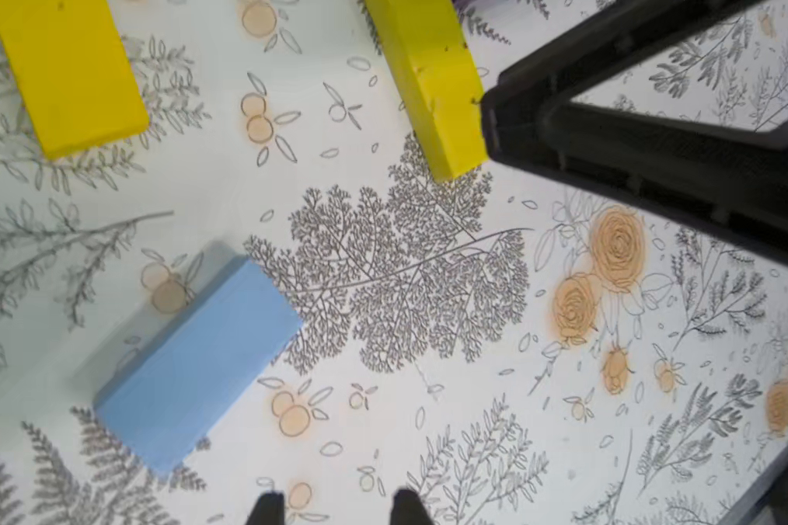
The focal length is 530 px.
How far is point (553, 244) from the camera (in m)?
0.240
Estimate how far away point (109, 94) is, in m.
0.151
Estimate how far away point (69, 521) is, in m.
0.153
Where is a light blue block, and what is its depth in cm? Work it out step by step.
Pixel: (205, 359)
Opposite edges: (165, 330), (235, 399)
Size in pixels = √((235 - 165)² + (399 - 330)²) = 98 px
Physical size ≈ 2.9 cm
Depth = focal length · physical size / size in pixels = 530 · 2.9 / 98 = 15.7 cm
